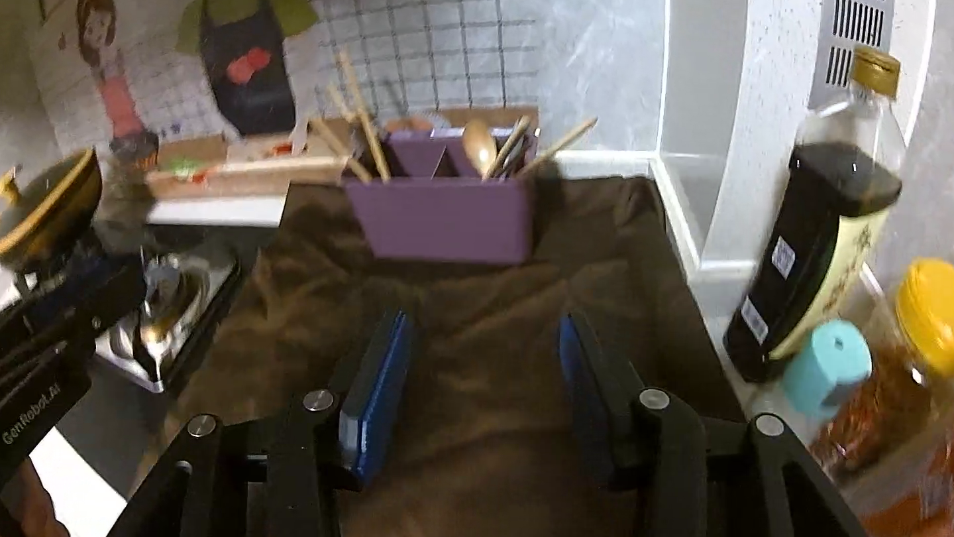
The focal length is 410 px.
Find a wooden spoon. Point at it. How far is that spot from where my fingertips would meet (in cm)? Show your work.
Where the fingertips would meet: at (488, 327), depth ≈ 12.9 cm
Wooden spoon: at (477, 140), depth ≈ 40.3 cm
Ahead = object depth - fingertip depth = 40.3 - 12.9 = 27.4 cm
Right of the fingertips ≈ -0.8 cm
Down from the fingertips ≈ -11.1 cm
Distance = sqrt(ahead^2 + right^2 + down^2) = sqrt(27.4^2 + (-0.8)^2 + (-11.1)^2) = 29.6 cm
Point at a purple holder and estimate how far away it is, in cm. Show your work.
Location: (437, 212)
Edge pixels: (346, 192), (530, 201)
Size in pixels = sqrt((530 - 346)^2 + (201 - 192)^2) = 184 px
Real size ≈ 18.2 cm
Distance = focal length * real size / size in pixels = 410 * 18.2 / 184 = 40.6 cm
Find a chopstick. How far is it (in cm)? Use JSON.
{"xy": [345, 63], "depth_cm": 46.0}
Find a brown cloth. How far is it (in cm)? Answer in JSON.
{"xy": [485, 520], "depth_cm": 21.4}
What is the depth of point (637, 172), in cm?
47.7
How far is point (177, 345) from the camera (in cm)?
33.7
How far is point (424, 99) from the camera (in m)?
0.476
